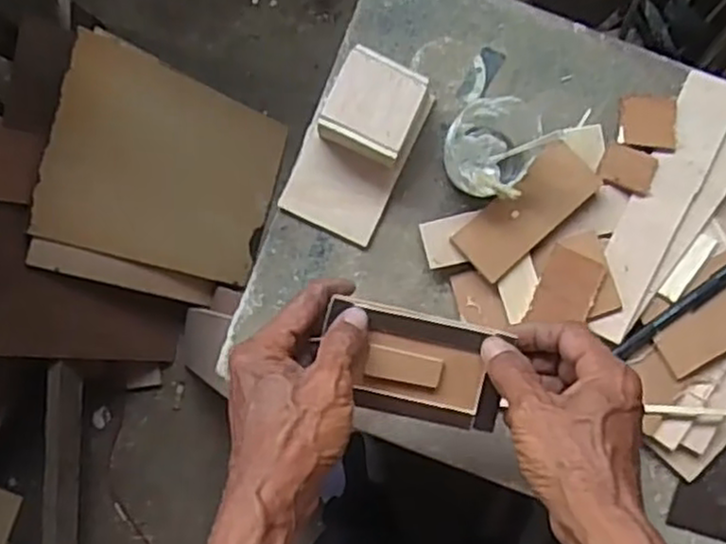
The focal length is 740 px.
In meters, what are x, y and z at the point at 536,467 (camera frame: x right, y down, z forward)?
(0.088, 0.099, 0.374)

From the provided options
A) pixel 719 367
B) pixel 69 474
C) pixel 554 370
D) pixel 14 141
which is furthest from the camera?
pixel 69 474

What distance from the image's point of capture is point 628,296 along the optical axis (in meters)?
0.53

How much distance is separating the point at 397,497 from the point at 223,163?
1.735ft

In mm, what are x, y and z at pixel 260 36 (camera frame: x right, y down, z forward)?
(-157, -361, 1131)

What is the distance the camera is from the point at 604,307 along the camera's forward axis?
52.6 centimetres

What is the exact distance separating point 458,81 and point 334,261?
16.5 centimetres

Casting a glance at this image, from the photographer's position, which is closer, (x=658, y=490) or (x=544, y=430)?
(x=544, y=430)

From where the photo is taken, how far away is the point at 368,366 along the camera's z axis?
444 millimetres

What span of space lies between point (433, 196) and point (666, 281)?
179 mm

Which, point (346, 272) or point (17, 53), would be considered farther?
point (17, 53)

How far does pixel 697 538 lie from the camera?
547mm

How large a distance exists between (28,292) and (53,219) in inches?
3.61

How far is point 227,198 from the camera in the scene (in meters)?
1.05

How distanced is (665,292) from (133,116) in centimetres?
68.3

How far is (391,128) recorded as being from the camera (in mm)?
512

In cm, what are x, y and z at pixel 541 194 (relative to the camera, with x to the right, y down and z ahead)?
(13.0, -5.7, 53.8)

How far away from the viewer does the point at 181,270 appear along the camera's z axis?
103.6 cm

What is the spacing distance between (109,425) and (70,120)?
469mm

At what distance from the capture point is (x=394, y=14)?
56.5cm

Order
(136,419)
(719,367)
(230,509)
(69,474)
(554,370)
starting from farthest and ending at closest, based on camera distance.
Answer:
(136,419) → (69,474) → (719,367) → (554,370) → (230,509)

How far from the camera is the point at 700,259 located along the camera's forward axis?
21.06 inches

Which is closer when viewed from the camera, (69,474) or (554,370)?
(554,370)
